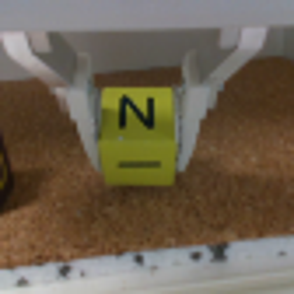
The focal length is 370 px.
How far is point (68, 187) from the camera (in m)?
0.19
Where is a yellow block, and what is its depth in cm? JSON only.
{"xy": [138, 145], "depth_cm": 16.4}
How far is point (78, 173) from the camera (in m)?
0.20
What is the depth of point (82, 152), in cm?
22.3
